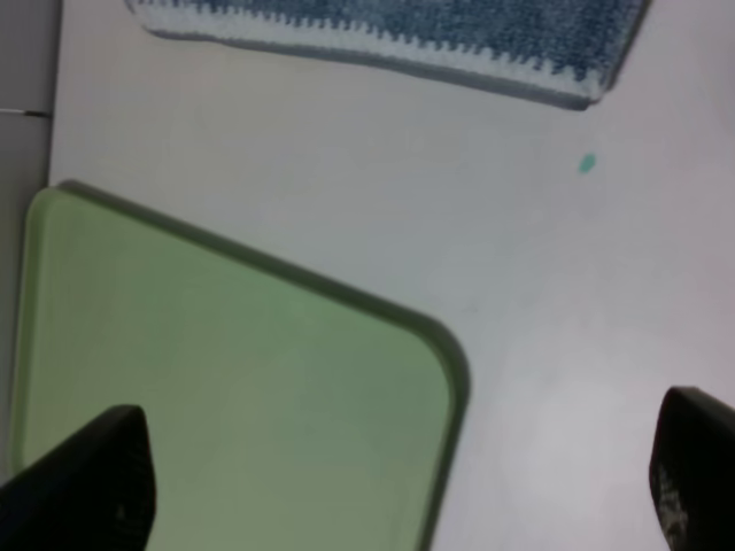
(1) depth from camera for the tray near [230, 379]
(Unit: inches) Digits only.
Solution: 19.3
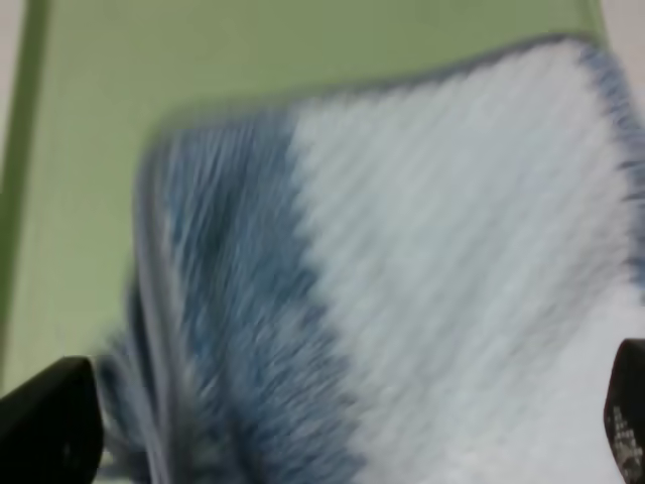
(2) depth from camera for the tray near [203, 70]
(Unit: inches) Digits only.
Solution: 12.5
